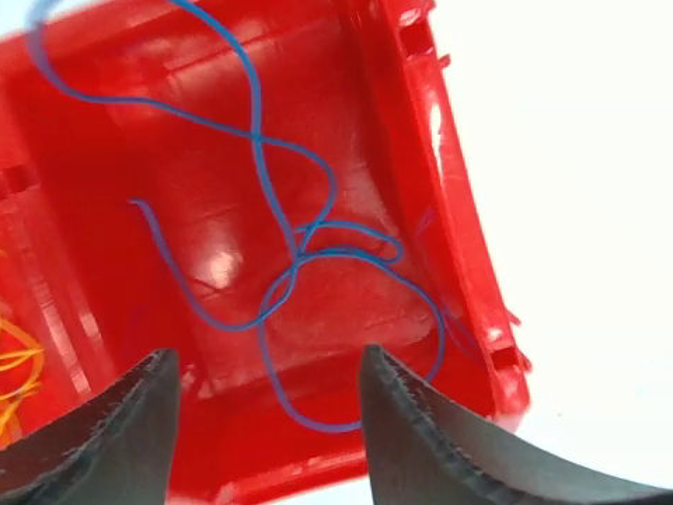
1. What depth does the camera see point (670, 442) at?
10.4in
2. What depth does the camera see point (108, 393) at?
4.1in
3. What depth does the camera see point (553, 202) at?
9.7in
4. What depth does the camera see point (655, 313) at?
10.0in
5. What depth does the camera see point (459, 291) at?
6.8in
